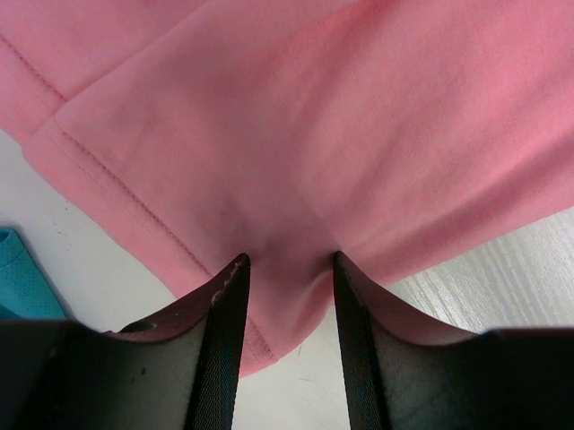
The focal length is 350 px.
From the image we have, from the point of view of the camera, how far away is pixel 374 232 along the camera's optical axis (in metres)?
0.140

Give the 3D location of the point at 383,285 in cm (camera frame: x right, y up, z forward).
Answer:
(4.0, -3.0, 15.4)

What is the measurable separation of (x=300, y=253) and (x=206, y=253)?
0.041 m

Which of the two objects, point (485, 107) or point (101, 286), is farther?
point (101, 286)

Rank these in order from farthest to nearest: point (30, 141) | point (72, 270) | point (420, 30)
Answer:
point (72, 270), point (30, 141), point (420, 30)

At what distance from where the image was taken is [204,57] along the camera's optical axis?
4.49 inches

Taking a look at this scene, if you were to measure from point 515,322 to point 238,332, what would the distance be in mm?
130

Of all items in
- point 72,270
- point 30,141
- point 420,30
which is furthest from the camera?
point 72,270

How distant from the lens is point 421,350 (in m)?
0.046

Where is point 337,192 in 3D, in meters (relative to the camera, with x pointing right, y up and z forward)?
(0.017, 0.009, 0.135)

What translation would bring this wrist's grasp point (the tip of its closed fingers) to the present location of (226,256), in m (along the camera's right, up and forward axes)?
(-0.027, 0.001, 0.004)

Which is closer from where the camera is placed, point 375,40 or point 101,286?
point 375,40

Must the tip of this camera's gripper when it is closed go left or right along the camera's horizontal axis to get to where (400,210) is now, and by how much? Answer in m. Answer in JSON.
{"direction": "right", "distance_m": 0.043}

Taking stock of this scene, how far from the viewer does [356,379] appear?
9.2 cm

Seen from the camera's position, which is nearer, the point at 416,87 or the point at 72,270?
the point at 416,87

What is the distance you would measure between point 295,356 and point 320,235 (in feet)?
0.253

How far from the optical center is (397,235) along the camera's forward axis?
142mm

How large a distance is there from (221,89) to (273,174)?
0.116ft

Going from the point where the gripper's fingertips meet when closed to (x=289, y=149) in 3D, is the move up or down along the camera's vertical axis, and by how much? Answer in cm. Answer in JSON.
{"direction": "up", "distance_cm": 4.3}

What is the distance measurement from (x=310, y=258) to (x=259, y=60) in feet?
0.260

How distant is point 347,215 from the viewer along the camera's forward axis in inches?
5.44

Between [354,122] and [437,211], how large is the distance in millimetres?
48

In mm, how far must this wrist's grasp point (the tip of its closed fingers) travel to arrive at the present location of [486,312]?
94

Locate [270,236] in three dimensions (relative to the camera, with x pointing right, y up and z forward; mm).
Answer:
(-9, -9, 147)

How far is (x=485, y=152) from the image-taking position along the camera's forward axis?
123 millimetres

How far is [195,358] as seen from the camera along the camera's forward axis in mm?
67

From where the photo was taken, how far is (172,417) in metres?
0.063
